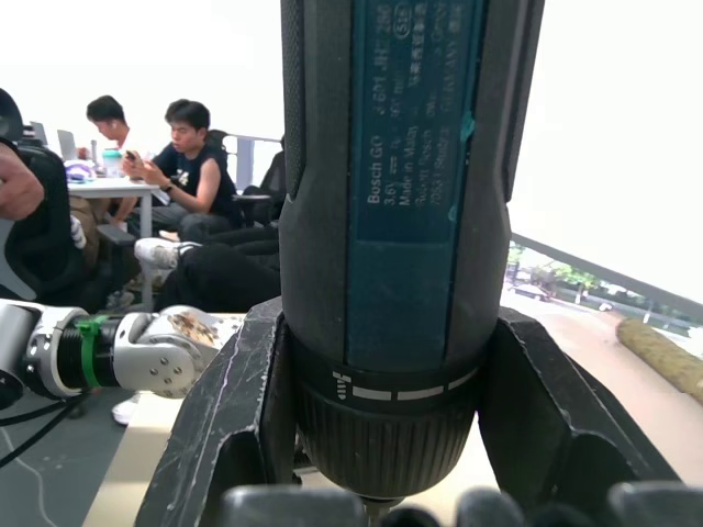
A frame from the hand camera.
Estimate the true distance between the spot at pixel (524, 374) and the spot at pixel (300, 322). Roughly is fine. Use a full sentence. -> The vector from the spot at pixel (524, 374) to the spot at pixel (300, 322) has a length of 4 cm.
Locate the electric screwdriver with one point. Not visible? Then just say 'N/A'. -> (401, 209)
So how far away from us is the spot at pixel (644, 369) in this picture? Roughly is fine. Use a full sentence. -> Along the camera's viewing axis, the spot at pixel (644, 369) is 56 cm out.
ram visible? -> No.
